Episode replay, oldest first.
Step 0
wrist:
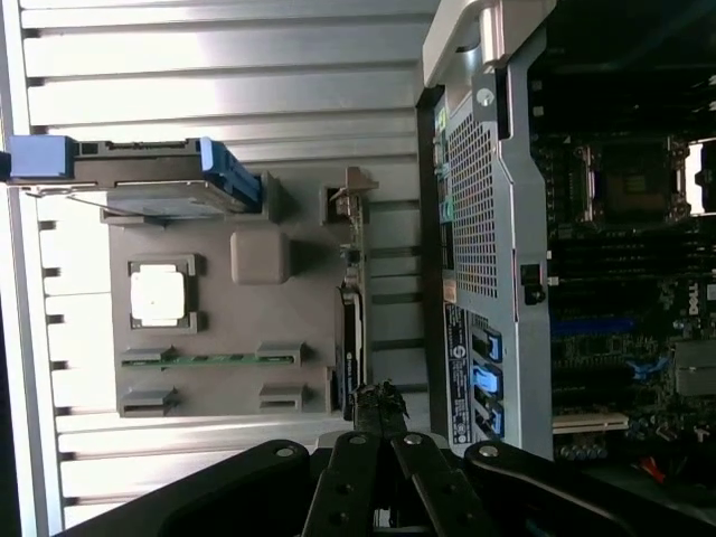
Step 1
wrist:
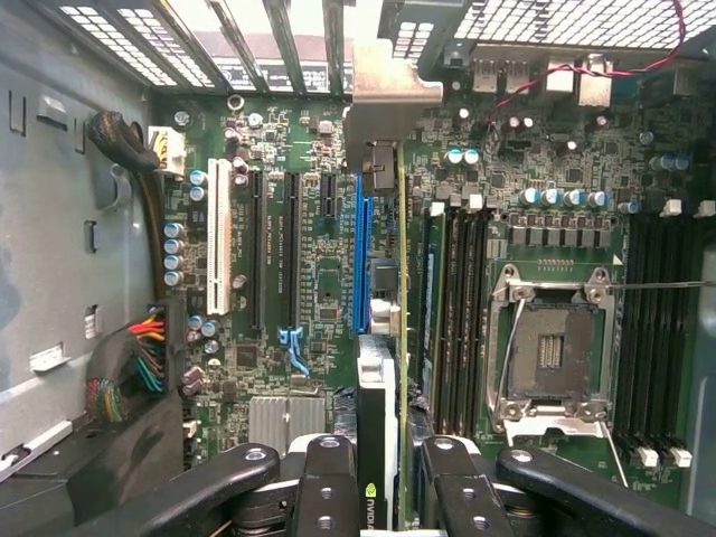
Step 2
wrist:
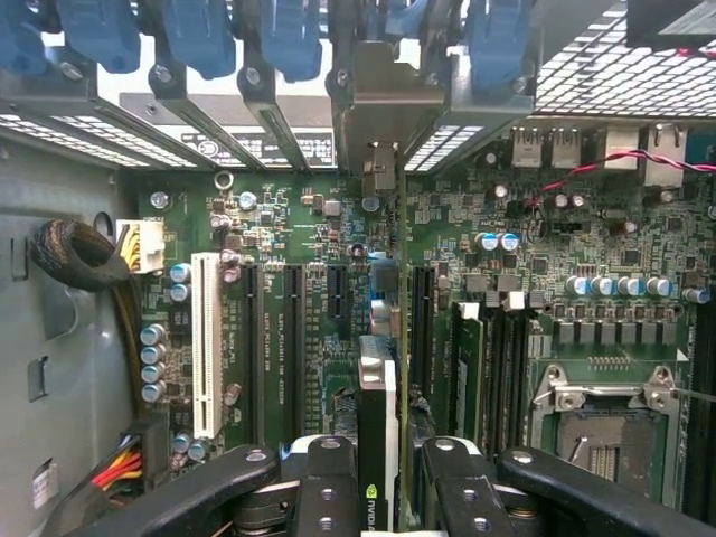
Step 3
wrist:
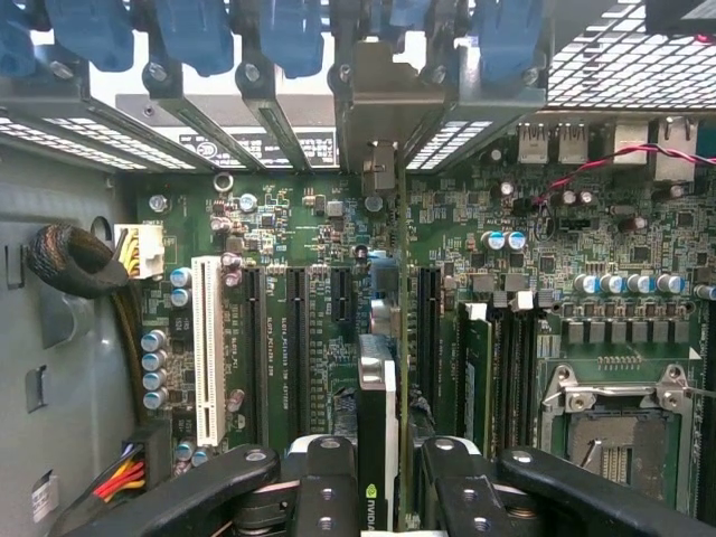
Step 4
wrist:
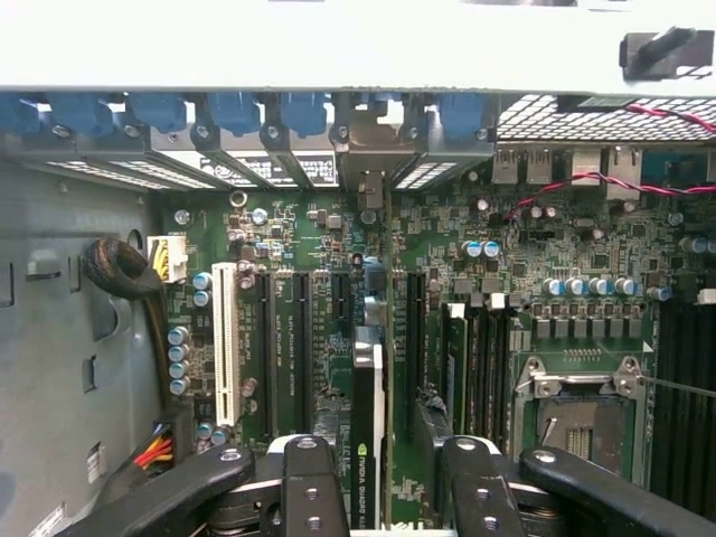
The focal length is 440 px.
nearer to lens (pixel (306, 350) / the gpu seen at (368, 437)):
the gpu seen at (368, 437)
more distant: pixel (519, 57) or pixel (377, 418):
pixel (377, 418)
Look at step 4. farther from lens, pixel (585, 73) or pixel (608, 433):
pixel (608, 433)
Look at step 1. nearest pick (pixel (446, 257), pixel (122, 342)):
pixel (122, 342)
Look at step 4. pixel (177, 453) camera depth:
0.223 metres
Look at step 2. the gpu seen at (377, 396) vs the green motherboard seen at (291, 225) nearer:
the gpu
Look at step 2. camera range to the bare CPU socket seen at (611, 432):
0.220 metres
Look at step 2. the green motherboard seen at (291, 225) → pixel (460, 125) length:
0.112 metres
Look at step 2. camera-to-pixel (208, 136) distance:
0.138 metres
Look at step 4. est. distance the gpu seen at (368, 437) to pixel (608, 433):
0.162 metres
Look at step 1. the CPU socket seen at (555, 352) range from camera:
0.265 metres
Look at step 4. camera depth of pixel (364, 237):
0.240 metres
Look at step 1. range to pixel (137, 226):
0.238 metres
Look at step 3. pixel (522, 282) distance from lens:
0.209 metres
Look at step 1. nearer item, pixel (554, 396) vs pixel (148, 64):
pixel (148, 64)
